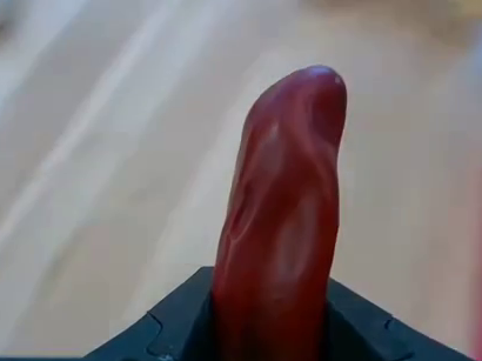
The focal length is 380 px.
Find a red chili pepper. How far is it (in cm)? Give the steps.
Pixel: (275, 252)
Edges: (221, 238), (333, 254)
Span in the image = sqrt((333 - 221)^2 + (254 - 238)^2) = 113 px
Actual span: about 2.5 cm
Distance from the camera = focal length * actual span / span in the image = 380 * 2.5 / 113 = 8.4 cm
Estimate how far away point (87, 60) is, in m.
0.27
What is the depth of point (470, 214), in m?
0.28
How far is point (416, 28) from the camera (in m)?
0.33
